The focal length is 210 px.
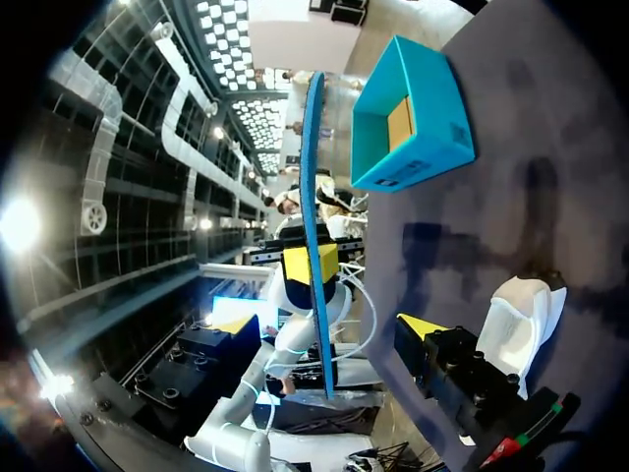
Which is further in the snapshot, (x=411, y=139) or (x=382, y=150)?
(x=382, y=150)

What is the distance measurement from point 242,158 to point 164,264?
475.6cm

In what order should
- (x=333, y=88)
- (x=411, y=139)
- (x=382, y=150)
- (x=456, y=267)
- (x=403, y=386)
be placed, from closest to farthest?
(x=411, y=139) → (x=456, y=267) → (x=403, y=386) → (x=382, y=150) → (x=333, y=88)

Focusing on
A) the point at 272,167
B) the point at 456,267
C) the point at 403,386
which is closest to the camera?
the point at 456,267

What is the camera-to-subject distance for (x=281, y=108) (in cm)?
573.1

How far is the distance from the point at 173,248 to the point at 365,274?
6.08 metres

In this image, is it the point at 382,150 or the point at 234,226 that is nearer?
the point at 382,150

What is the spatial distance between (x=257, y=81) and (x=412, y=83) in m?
6.77

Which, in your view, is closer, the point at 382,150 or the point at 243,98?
the point at 382,150

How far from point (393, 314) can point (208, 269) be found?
258.92 inches

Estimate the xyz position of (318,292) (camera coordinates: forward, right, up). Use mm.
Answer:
(128, -6, -32)

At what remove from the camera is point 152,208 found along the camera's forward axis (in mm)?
3737

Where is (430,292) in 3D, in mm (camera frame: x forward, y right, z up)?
(425, 235, -116)

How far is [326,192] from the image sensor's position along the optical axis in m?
2.48

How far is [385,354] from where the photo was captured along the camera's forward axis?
60.8cm

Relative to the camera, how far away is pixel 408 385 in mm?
442

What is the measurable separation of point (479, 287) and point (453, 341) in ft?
0.99

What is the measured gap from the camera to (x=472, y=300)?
0.30 metres

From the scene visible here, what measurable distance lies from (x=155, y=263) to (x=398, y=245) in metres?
5.91

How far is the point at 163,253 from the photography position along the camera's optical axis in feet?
14.31

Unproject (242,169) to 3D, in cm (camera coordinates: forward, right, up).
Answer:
(708.5, -328.8, 275.7)

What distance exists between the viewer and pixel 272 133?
656.6 centimetres

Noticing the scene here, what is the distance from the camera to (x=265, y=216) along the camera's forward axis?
287.37 inches
